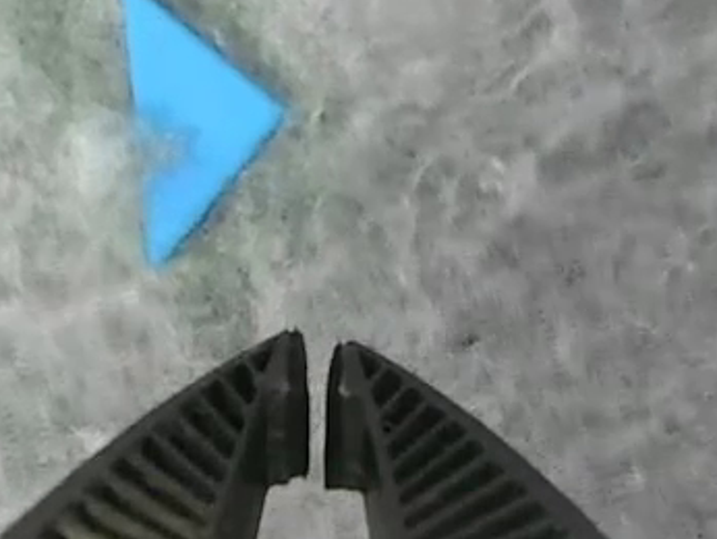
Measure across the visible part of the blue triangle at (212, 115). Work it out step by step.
Real size ≈ 2.4 cm
Opposite edges: (138, 123), (285, 109)
Apparent size = sqrt((285 - 138)^2 + (123 - 109)^2) = 148 px
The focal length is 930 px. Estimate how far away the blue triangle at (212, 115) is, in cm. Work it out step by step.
Depth = focal length * real size / apparent size = 930 * 2.4 / 148 = 15.1 cm
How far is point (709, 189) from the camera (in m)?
0.16
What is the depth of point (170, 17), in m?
0.15
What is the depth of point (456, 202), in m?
0.16
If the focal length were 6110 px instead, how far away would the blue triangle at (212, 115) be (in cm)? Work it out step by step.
Depth = focal length * real size / apparent size = 6110 * 2.4 / 148 = 99.1 cm
